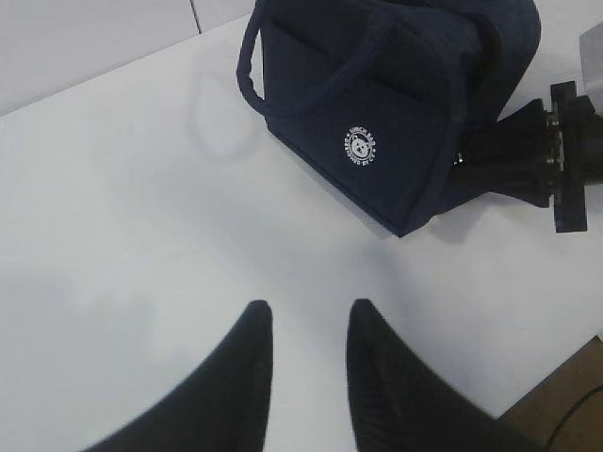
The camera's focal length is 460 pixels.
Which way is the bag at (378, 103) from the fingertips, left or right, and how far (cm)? 5.1 cm right.
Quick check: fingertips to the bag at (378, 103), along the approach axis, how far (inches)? Approx. 9.5 in.
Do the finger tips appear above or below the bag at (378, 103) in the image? Below.
